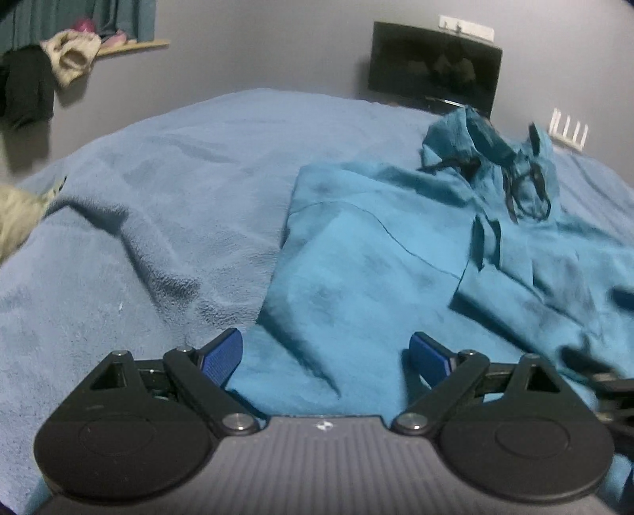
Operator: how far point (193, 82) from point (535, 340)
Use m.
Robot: 2.156
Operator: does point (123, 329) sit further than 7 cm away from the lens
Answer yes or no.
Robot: yes
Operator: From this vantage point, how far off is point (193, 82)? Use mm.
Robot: 1565
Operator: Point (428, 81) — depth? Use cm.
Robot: 137.9
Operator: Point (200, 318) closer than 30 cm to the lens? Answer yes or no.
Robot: yes
